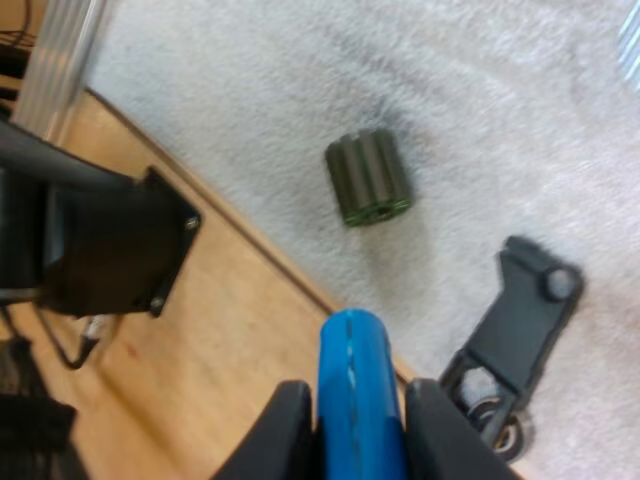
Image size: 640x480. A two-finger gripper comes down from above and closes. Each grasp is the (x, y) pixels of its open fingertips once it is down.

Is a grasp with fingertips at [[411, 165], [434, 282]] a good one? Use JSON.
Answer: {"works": false, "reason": "finger_hits_object"}

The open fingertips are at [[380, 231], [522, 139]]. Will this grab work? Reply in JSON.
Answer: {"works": false, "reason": "finger_hits_object"}

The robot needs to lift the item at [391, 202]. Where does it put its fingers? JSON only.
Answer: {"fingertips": [[326, 208], [442, 160]]}

